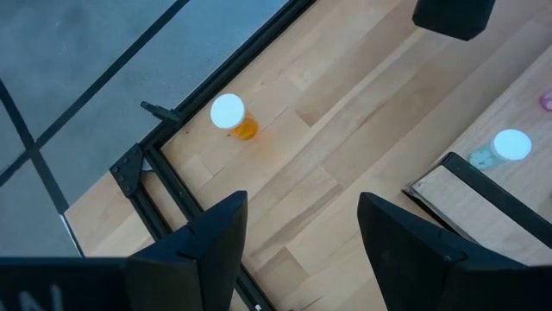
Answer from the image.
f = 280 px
Q: Leaving out the nearer of the orange bottle at <233, 117> and the white cap at <511, 143> to the camera, is the white cap at <511, 143> the one left?
1: yes 2: no
A: 2
Q: If someone pokes the right side of the orange bottle at <233, 117> from the camera's perspective, does it slide closer or farther with respect to the white cap at <511, 143>?
1: closer 2: farther
A: 2
Q: Suppose the white cap at <511, 143> leans over sideways onto the orange bottle at <233, 117>. Which side of the white cap at <511, 143> should be propped, left or right, camera's view?
1: left 2: right
A: 1
Q: If a fog effect that thickens with distance were added to this image, which of the orange bottle at <233, 117> or the white cap at <511, 143> would look more washed out?
1: the orange bottle 2: the white cap
A: 1
